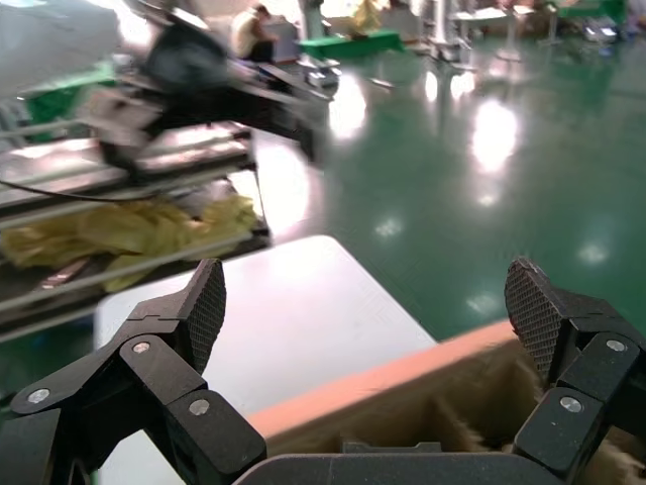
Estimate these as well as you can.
[INFO] depth to the surface at 157,264: 5.2ft.
[INFO] the surface at 398,313 vs the surface at 207,216 nearer: The surface at 398,313.
[INFO] 3D distance between the surface at 255,228 and the surface at 207,216: 0.7ft.
[INFO] depth reading for the surface at 242,224: 5.6ft.
[INFO] viewer distance to the surface at 214,255: 5.4ft.
